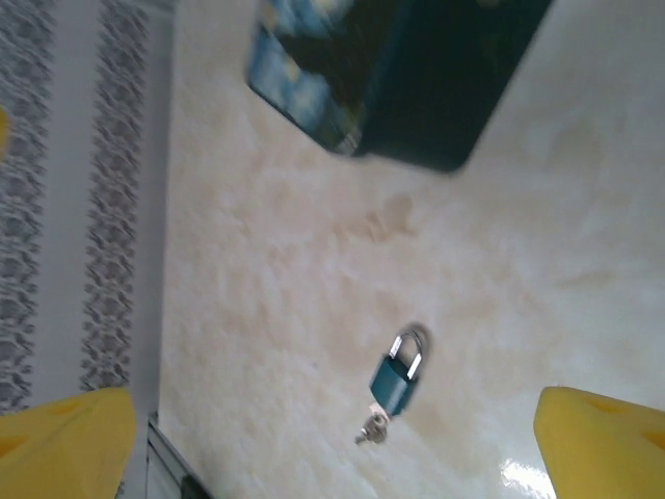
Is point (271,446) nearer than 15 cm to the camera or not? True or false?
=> false
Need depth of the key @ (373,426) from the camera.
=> ~25.0 cm
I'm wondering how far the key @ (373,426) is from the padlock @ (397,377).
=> ~4.7 cm
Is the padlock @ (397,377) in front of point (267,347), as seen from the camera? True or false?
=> true
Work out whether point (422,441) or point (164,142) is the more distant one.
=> point (164,142)
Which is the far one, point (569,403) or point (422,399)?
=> point (422,399)
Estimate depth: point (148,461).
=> ~68.0 cm
